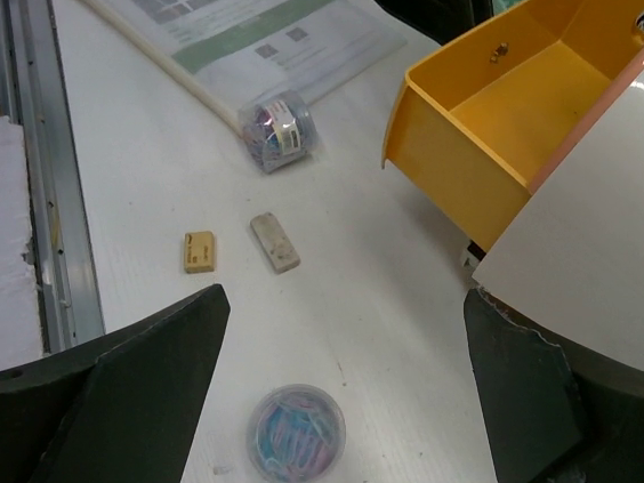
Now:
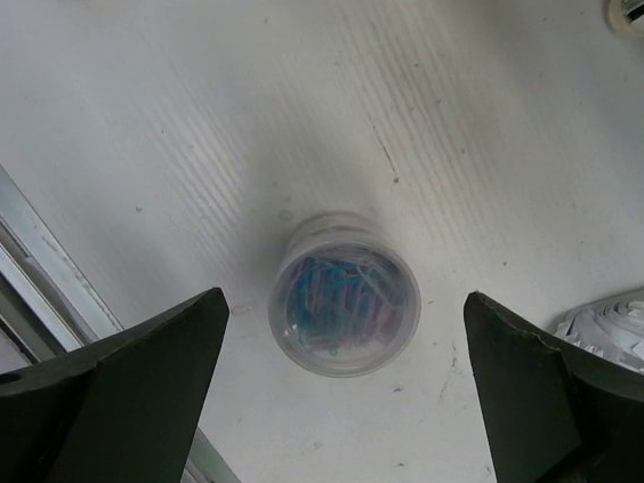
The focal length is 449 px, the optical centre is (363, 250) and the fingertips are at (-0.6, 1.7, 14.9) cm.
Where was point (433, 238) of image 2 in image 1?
[367, 426]
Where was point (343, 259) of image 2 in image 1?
[300, 409]
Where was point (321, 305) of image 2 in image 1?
[281, 441]
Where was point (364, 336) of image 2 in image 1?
[306, 467]
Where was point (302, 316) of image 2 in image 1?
[267, 448]
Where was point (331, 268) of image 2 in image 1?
[292, 414]
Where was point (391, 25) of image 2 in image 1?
[347, 299]
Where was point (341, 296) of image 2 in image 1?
[295, 435]
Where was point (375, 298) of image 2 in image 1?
[318, 441]
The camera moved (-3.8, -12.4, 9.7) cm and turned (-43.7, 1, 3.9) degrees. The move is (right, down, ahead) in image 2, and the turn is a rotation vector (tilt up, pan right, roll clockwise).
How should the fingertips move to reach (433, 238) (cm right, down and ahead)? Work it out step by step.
Match in image 1: (367, 426)
Lens distortion: small
Without the rotation = (367, 426) rotated by (43.7, -1, -3.9) degrees = (359, 66)
Shift in y = 66 - 238 = -172 px
Pixels from centre = 66 - 250 = -184 px
Depth = (focal length · move down - pixels from centre · move ahead) / shift = (449 · (-12.4) - (-184) · 9.7) / (-172) = (-5567.6 - (-1784.8)) / (-172) = -3782.8 / (-172) = 22.0 cm
Right of the camera = (x - centre x) · depth / focal length = (433 - 363) · 22.0 / 449 = 3.4 cm
Down from the camera = (y - centre y) · depth / focal length = (238 - 250) · 22.0 / 449 = -0.6 cm
From the fingertips = (right, down, depth) - fingertips = (3.4, -0.6, 22.0) - (-0.6, 1.7, 14.9) = (4.0, -2.3, 7.1) cm
Between the fingers? no
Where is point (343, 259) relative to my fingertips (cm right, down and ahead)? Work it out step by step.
Match in image 1: (300, 409)
Lens distortion: small
Without the rotation = (300, 409) rotated by (43.7, -1, -3.9) degrees = (288, 53)
Shift in y = 53 - 259 = -206 px
Pixels from centre = 53 - 250 = -197 px
Depth = (focal length · move down - pixels from centre · move ahead) / shift = (449 · (-12.4) - (-197) · 9.7) / (-206) = (-5567.6 - (-1910.9)) / (-206) = -3656.7 / (-206) = 17.8 cm
Right of the camera = (x - centre x) · depth / focal length = (343 - 363) · 17.8 / 449 = -0.8 cm
Down from the camera = (y - centre y) · depth / focal length = (259 - 250) · 17.8 / 449 = 0.4 cm
From the fingertips = (right, down, depth) - fingertips = (-0.8, 0.4, 17.8) - (-0.6, 1.7, 14.9) = (-0.2, -1.3, 2.9) cm
Between the fingers? no
